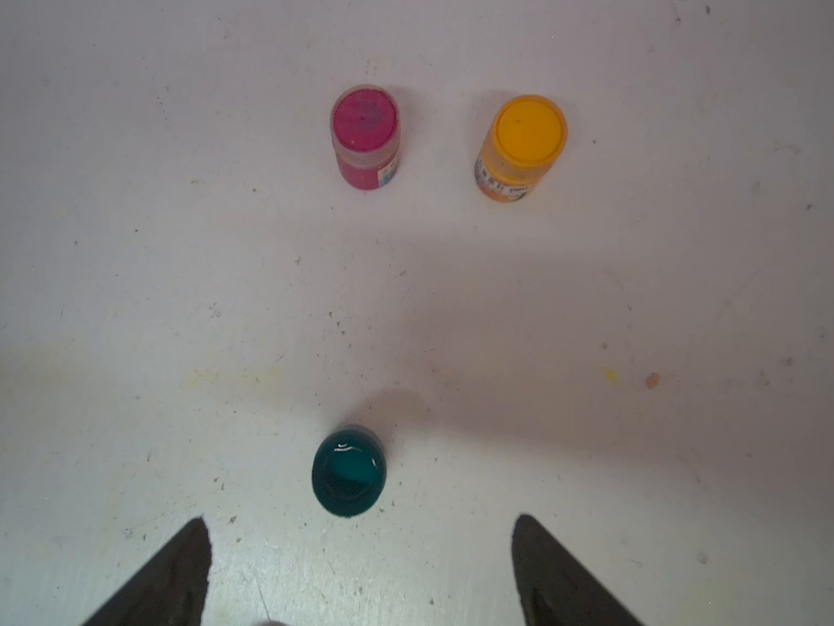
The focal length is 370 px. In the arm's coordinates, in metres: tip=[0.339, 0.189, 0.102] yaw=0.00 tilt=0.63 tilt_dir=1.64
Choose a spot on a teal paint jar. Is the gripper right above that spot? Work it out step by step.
Teal paint jar: at (349, 478)
Where the gripper would land: (374, 483)
Gap right in the picture ≈ -0.011 m
Gap up in the picture ≈ 0.001 m
Picture right, in the arm's axes = (cos(yaw), sin(yaw)) = (cos(0.00), sin(0.00)) = (1.000, 0.000)
Picture up, in the arm's axes = (-sin(yaw), cos(yaw)) = (0.000, 1.000)
Move = gap right × picture right + gap up × picture up = -0.011 × (1.000, 0.000) + 0.001 × (0.000, 1.000) = (-0.011, 0.001) m
Target = tip + move = (0.339, 0.189) + (-0.011, 0.001) = (0.328, 0.190) m
Distance to move = √((-0.011)² + 0.001²) = 0.011 m
Lined up (within 0.02 m)? 0.011 < 0.02, so yes
